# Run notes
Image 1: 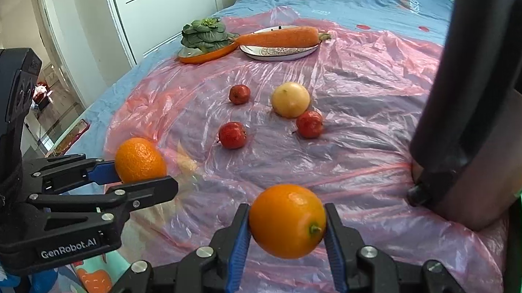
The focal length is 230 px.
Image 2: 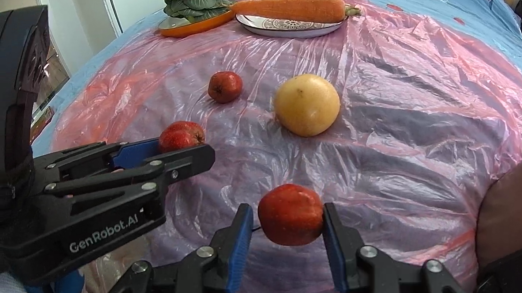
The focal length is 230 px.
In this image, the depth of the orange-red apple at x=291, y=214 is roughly 0.101 metres.
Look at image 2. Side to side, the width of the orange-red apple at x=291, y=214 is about 0.032 metres.
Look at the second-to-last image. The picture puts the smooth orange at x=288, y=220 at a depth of 0.095 metres.
